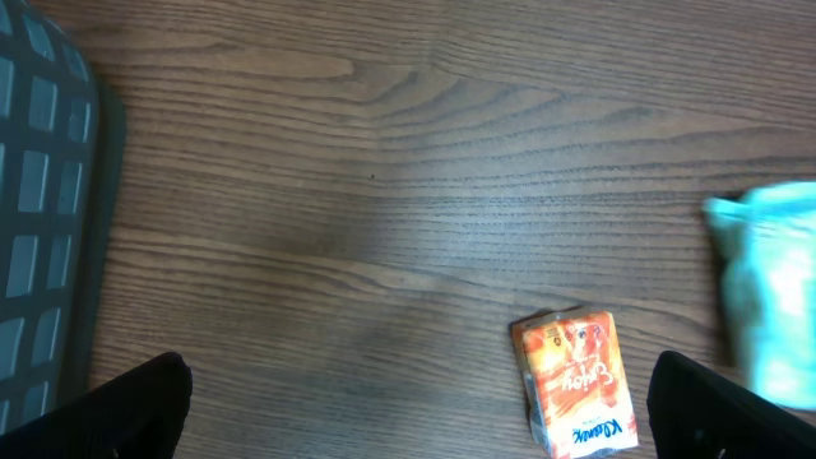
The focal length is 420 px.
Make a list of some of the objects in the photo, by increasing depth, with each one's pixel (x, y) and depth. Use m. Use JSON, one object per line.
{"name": "dark green plastic basket", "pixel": [61, 130], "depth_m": 0.188}
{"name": "orange tissue packet", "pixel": [571, 365], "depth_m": 0.221}
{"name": "turquoise plastic packet", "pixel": [766, 239], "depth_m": 0.239}

